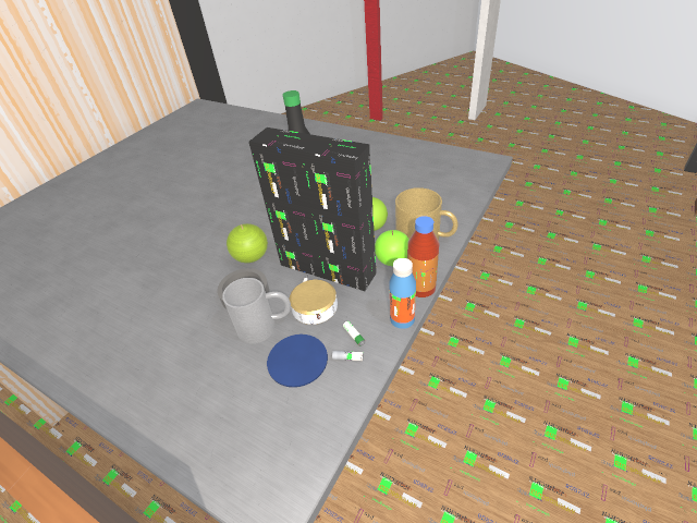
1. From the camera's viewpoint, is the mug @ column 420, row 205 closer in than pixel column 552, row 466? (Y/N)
Y.
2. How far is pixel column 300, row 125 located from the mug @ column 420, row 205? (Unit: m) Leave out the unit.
0.300
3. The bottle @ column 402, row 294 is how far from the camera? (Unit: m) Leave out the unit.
0.686
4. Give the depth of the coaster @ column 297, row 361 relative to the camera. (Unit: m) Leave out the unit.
0.710
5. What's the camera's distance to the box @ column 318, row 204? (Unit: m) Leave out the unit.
0.719
